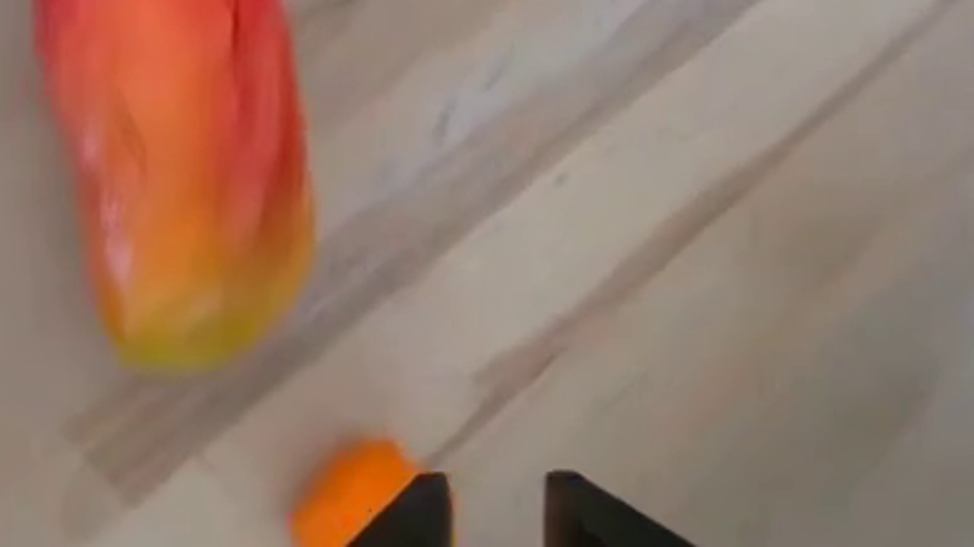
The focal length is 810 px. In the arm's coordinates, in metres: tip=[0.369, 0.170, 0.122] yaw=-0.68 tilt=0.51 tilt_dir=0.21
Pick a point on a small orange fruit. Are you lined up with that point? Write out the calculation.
Small orange fruit: pixel (370, 472)
Going straight down, the gripper lands at: (308, 442)
Error right in the picture: about 0.014 m
Error up in the picture: about -0.006 m
Picture right, in the arm's axes = (cos(yaw), sin(yaw)) = (cos(-0.68), sin(-0.68)) = (0.778, -0.629)
Picture up, in the arm's axes = (-sin(yaw), cos(yaw)) = (0.629, 0.778)
Move = error right * picture right + error up * picture up = 0.014 * (0.778, -0.629) + (-0.006) * (0.629, 0.778) = (0.007, -0.013) m
New position = tip + move = (0.369, 0.170) + (0.007, -0.013) = (0.376, 0.157) m
Distance to move = sqrt(0.007^2 + (-0.013)^2) = 0.015 m
Lined up (within 0.02 m)? 0.015 < 0.02, so yes
